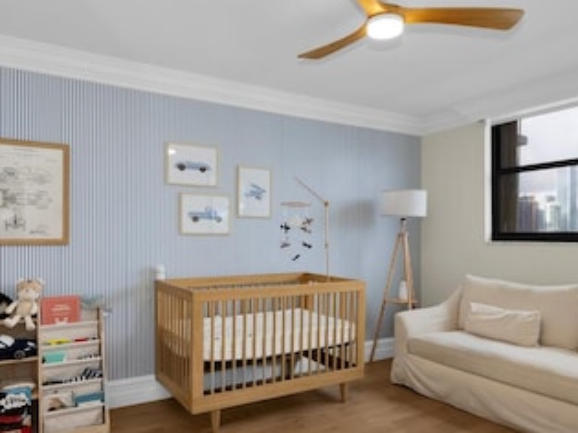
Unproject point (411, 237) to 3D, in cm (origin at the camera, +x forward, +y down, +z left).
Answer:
(463, 23, -121)

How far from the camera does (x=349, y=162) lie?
4.22 metres

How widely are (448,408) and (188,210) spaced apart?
2.30 m

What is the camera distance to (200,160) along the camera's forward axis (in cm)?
339

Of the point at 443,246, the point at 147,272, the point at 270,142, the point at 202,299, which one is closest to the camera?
the point at 202,299

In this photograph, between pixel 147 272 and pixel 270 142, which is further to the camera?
pixel 270 142

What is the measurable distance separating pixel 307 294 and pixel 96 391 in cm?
145

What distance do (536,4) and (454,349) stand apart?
7.07 feet

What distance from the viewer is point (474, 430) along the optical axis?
2.77 m

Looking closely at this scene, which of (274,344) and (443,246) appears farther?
(443,246)

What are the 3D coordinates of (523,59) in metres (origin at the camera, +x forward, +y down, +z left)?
(3.21, -1.04, -1.56)

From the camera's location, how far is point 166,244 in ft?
10.6

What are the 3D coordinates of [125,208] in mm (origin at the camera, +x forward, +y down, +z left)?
(3087, -47, 1141)

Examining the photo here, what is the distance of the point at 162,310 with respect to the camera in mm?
3071

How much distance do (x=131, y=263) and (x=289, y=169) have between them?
1507 millimetres

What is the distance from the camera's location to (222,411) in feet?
9.75

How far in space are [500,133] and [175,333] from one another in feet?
10.7

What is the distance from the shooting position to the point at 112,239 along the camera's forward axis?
9.96 feet

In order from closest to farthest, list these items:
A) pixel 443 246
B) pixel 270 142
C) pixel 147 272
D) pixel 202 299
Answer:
pixel 202 299, pixel 147 272, pixel 270 142, pixel 443 246

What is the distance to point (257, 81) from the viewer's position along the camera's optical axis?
3.52 meters

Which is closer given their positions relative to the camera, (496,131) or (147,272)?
(147,272)

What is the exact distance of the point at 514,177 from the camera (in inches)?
161

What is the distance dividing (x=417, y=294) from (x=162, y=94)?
10.1ft
